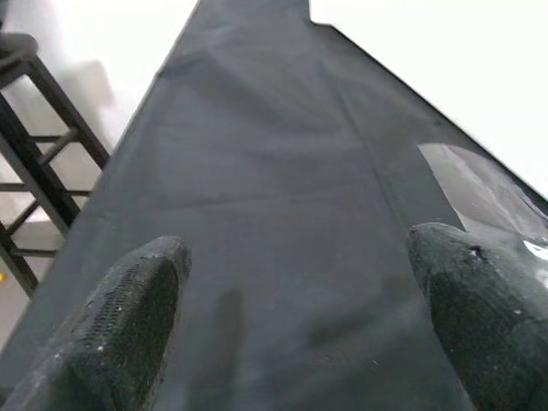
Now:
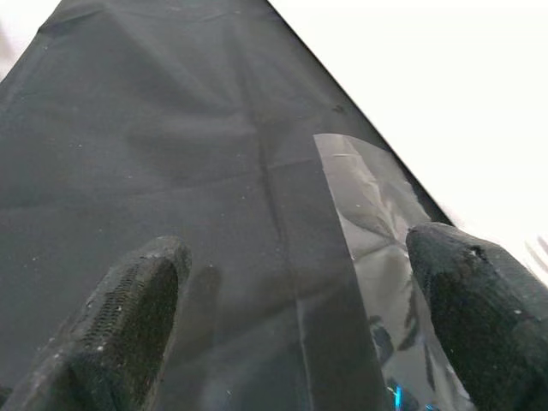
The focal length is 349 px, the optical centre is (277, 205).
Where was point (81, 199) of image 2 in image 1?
[210, 204]
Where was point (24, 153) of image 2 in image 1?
[157, 169]
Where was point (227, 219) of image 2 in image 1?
[347, 221]
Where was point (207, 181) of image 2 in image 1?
[322, 188]
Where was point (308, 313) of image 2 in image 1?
hidden
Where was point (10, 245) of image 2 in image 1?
hidden
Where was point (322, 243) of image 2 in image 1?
hidden
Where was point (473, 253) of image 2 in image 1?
on the gripper
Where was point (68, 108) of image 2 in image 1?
[188, 133]
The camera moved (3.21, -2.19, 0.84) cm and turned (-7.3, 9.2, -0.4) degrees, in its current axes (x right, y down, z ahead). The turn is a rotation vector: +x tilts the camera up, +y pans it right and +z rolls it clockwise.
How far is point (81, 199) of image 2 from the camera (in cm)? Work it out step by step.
Same point in image 1: (210, 204)
Lens distortion: small
Without the rotation = (210, 204) rotated by (7.3, -9.2, 0.4) degrees = (149, 157)
Disparity in x = 149 - 81 = 68 px
Pixels from centre = 149 - 277 = -128 px
Depth = (focal length · move right - pixels from centre · move ahead) / disparity = (349 · 3.21 - (-128) · 0.84) / 68 = (1120.29 - (-107.52)) / 68 = 1227.81 / 68 = 18.1 cm
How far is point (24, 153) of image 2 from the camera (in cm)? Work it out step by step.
Same point in image 1: (157, 169)
Lens distortion: small
Without the rotation = (157, 169) rotated by (7.3, -9.2, 0.4) degrees = (87, 118)
Disparity in x = 87 - 24 = 63 px
Pixels from centre = 87 - 277 = -190 px
Depth = (focal length · move right - pixels from centre · move ahead) / disparity = (349 · 3.21 - (-190) · 0.84) / 63 = (1120.29 - (-159.6)) / 63 = 1279.89 / 63 = 20.3 cm
